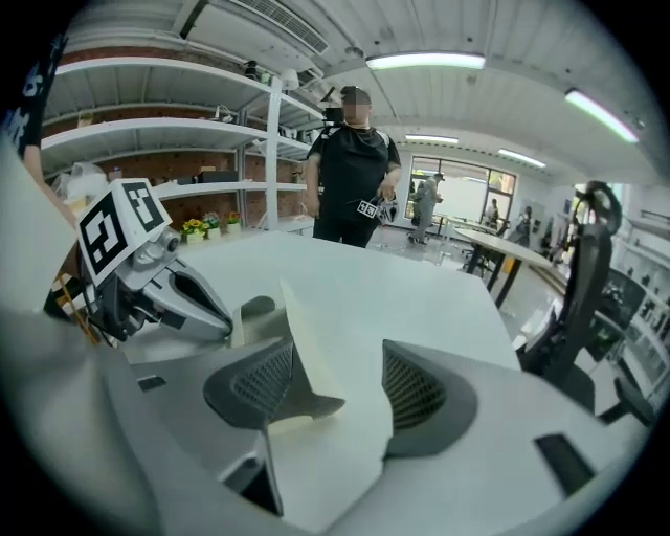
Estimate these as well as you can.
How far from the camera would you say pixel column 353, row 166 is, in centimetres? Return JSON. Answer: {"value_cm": 85}
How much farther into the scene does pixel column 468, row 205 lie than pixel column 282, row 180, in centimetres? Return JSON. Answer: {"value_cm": 200}
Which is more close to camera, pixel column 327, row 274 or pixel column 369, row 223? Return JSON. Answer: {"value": "pixel column 327, row 274"}
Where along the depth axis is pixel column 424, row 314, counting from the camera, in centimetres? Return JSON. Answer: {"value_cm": 24}
